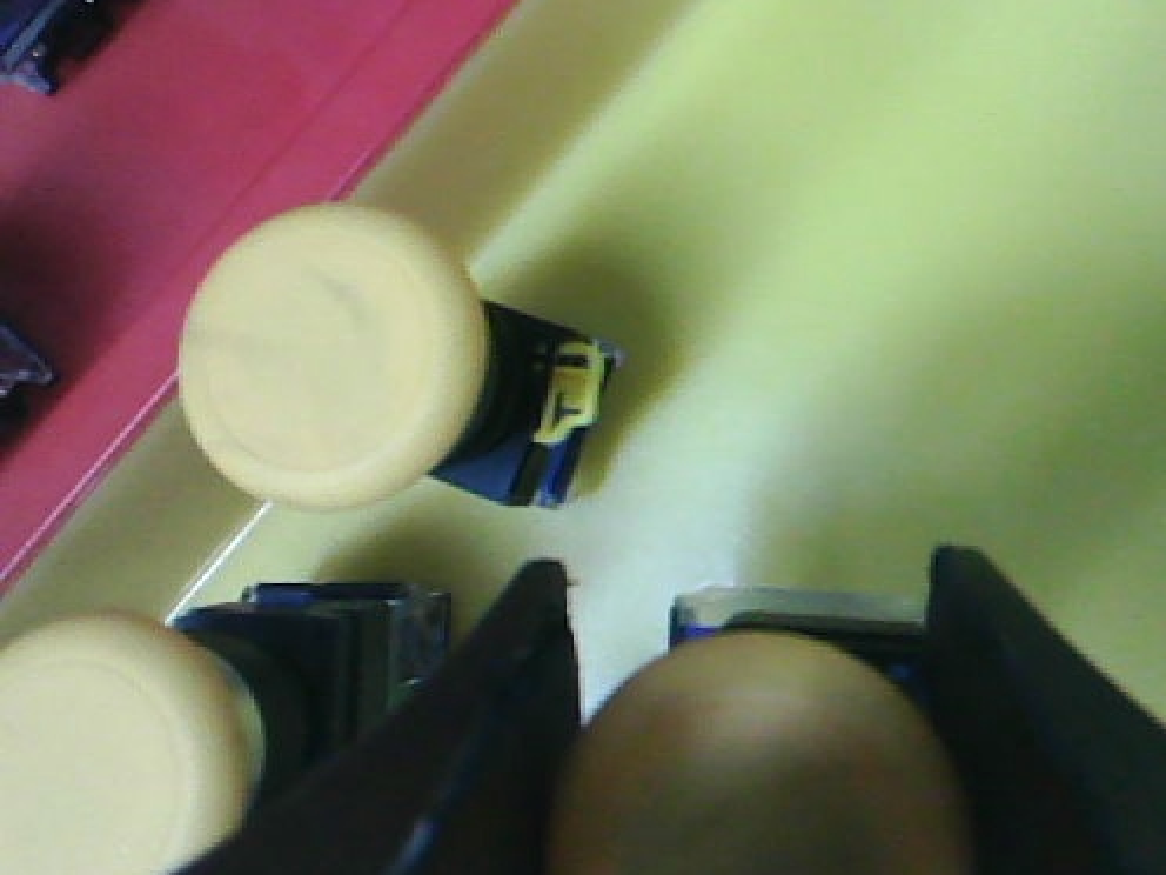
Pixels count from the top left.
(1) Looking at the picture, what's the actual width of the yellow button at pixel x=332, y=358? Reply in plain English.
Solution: 0.038 m or so.
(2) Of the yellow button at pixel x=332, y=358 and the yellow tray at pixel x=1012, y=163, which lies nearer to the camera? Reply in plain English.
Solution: The yellow button is nearer the lens.
